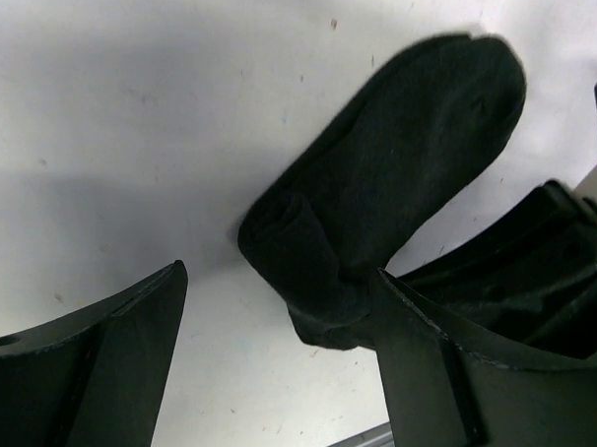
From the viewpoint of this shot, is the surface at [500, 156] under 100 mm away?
no
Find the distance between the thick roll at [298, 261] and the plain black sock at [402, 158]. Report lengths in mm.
73
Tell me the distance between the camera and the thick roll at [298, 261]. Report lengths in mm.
164
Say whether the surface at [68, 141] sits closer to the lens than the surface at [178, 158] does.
yes
